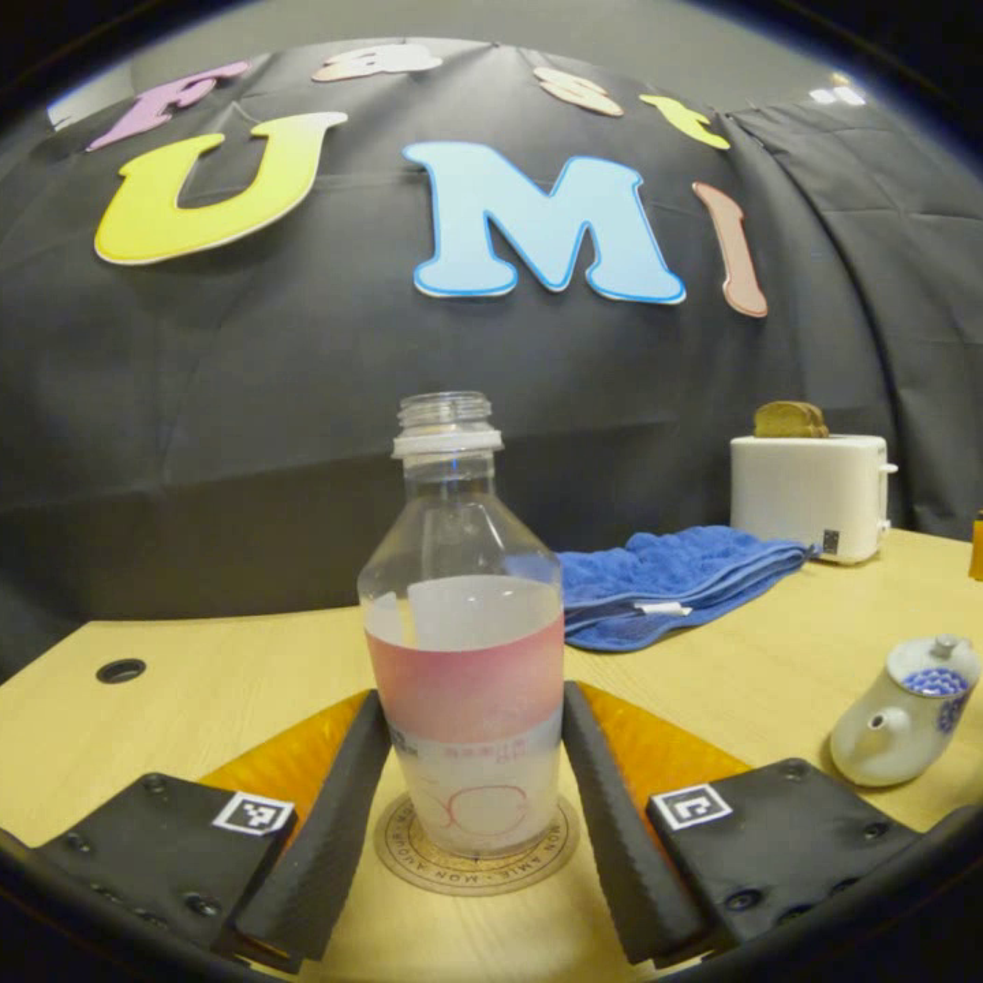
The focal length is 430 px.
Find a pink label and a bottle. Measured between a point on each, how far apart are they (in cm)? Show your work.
Pink label: at (464, 698), depth: about 10.1 cm
Bottle: at (458, 582), depth: about 10.2 cm
Difference across the image: about 3.6 cm
Depth difference = 10.2 - 10.1 = 0.1 cm
Straight-line distance = sqrt(difference across the image^2 + depth difference^2) = sqrt(3.6^2 + 0.1^2) = 3.6 cm
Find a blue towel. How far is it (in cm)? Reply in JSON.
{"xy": [707, 568], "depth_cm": 39.4}
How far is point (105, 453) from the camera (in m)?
0.375
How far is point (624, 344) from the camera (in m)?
0.488
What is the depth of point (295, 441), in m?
0.424
